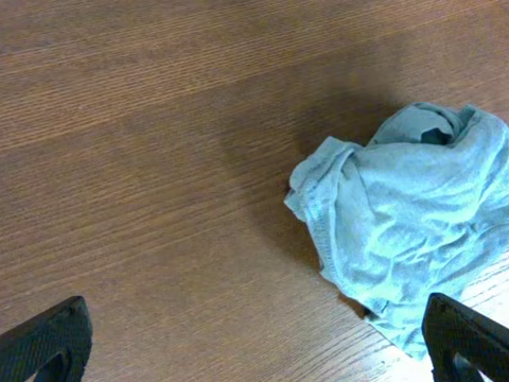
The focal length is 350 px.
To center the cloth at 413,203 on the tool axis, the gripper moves 10 centimetres right and 4 centimetres down.
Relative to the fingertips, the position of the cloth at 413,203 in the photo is higher.
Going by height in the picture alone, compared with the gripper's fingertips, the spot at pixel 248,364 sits lower.
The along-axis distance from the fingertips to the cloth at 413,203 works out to 14 centimetres.
